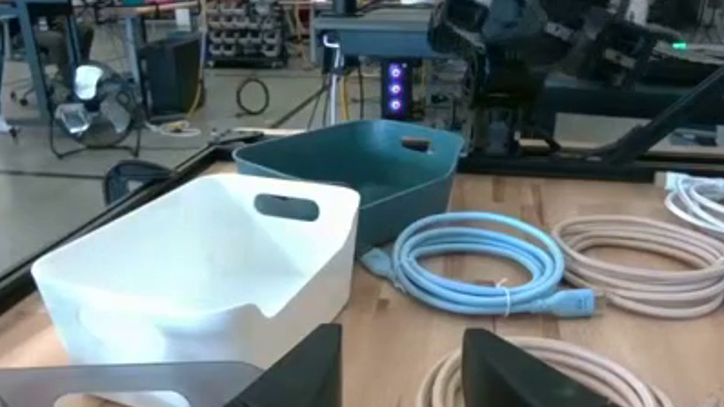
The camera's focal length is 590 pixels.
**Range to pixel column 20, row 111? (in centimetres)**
Pixel column 20, row 111 lies at roughly 337.6cm from the camera.

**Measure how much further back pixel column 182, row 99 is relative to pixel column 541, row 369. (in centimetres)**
The distance from the camera to pixel column 182, row 99 exceeds that to pixel column 541, row 369 by 331.6cm.

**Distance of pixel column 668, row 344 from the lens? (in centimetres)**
From the lens, pixel column 668, row 344 is about 31.5cm away.

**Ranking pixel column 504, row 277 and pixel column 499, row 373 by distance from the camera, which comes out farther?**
For pixel column 504, row 277 versus pixel column 499, row 373, the deeper object is pixel column 504, row 277.

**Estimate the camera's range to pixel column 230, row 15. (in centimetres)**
The estimated depth of pixel column 230, row 15 from the camera is 383.5cm.

